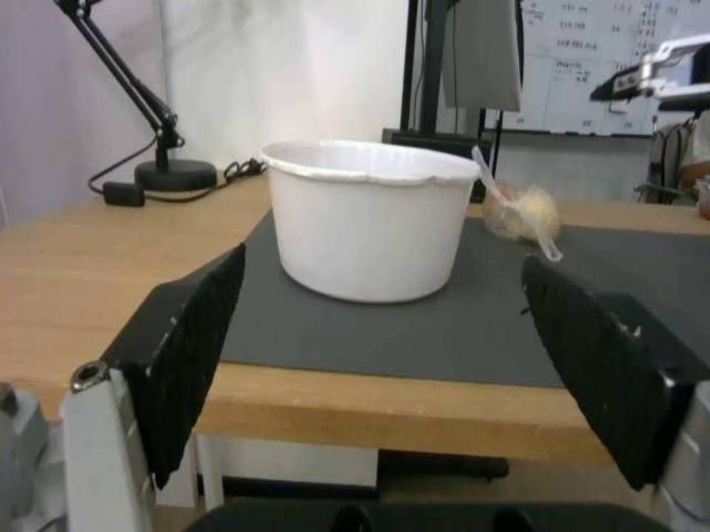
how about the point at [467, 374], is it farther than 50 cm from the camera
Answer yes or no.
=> no
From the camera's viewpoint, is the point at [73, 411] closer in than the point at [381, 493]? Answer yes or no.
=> yes
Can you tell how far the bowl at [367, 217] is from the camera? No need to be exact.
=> 31 cm
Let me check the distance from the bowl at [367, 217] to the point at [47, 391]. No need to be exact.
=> 25 cm
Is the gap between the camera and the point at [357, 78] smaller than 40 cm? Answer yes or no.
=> no
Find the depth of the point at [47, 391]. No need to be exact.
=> 24 cm
